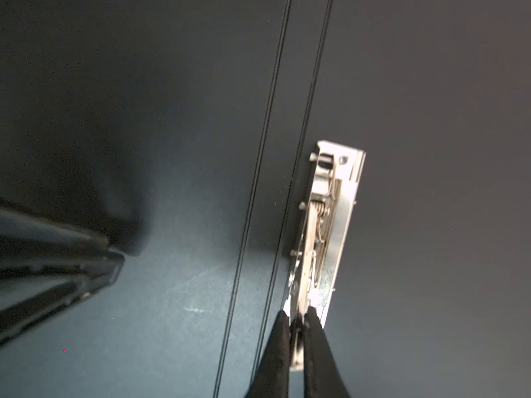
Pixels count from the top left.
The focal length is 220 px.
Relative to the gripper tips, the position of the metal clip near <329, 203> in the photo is higher.
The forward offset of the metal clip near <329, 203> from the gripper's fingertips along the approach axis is 4.5 cm.
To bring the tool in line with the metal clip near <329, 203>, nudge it right.
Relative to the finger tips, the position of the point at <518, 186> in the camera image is higher.
